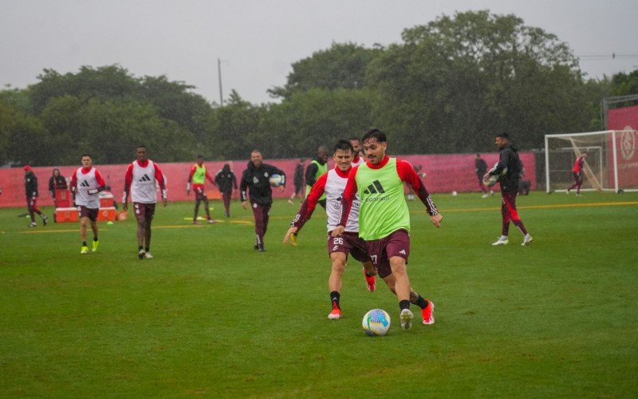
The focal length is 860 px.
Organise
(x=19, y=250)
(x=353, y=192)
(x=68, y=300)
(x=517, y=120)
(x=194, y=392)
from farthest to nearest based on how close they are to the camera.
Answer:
(x=517, y=120)
(x=19, y=250)
(x=68, y=300)
(x=353, y=192)
(x=194, y=392)

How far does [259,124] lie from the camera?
258 feet

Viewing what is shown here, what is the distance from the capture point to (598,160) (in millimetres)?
46219

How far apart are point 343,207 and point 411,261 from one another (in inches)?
255

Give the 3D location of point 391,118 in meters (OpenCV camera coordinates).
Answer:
(5.98, -6.71, 71.00)

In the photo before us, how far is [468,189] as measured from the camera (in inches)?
2243

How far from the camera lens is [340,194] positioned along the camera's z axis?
38.4 ft

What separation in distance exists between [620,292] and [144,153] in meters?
10.9

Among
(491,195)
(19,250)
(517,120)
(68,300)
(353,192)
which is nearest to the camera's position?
(353,192)

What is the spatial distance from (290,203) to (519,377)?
35.2 metres

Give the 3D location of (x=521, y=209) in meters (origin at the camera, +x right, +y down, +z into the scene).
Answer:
(7.52, 0.37, 31.72)

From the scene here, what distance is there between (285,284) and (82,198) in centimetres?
792

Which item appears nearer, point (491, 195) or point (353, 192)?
point (353, 192)

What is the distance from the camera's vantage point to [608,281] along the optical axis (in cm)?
1216

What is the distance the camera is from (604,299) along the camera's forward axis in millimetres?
10500

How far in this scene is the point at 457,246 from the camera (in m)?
18.6

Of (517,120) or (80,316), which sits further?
(517,120)

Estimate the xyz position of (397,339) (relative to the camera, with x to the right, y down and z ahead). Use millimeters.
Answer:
(788, 1404, 8594)

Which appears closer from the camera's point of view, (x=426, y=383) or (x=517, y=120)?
(x=426, y=383)

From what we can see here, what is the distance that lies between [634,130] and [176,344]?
135ft

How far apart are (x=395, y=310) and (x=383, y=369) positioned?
10.7ft

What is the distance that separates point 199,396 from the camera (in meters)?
6.48

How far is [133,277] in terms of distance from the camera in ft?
48.2
